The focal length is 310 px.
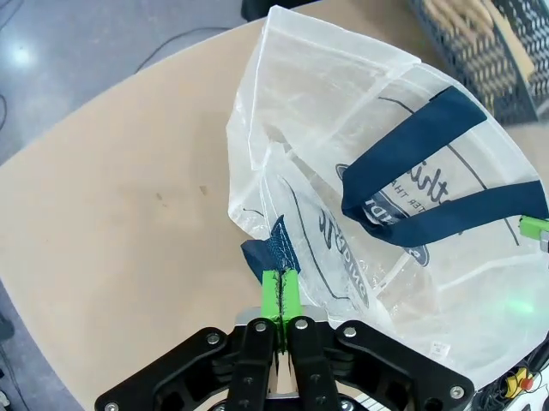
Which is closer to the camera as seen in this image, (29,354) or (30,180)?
(30,180)

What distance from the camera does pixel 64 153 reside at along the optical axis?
36.2 centimetres

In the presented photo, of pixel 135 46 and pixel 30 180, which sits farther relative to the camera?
pixel 135 46

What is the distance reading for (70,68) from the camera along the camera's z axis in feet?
3.745

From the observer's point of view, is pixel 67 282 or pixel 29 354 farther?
pixel 29 354

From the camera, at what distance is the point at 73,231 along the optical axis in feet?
1.213

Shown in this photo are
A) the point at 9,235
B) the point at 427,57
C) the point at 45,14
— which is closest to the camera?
the point at 9,235

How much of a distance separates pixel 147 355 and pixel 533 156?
810 mm

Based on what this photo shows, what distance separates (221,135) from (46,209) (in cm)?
27.6

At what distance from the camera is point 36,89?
3.672 feet

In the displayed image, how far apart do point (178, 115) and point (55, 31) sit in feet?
4.783

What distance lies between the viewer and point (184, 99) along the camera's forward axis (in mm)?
384

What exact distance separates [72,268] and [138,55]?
1174 mm

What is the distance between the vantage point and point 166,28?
1201 mm

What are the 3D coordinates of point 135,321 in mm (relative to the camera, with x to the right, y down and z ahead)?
(-195, 158, 388)

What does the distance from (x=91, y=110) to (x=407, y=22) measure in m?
0.518

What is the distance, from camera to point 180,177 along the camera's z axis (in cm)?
38.9

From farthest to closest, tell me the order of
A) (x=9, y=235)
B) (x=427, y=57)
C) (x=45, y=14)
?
(x=45, y=14) → (x=427, y=57) → (x=9, y=235)

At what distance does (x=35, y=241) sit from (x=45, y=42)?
142.3 cm

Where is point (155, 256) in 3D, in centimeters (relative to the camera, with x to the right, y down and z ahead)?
(-15.6, 6.2, 38.9)

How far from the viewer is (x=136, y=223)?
1.258 ft

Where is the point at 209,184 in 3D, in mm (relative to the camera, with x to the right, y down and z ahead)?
(-83, -32, 395)

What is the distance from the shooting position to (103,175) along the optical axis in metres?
0.373
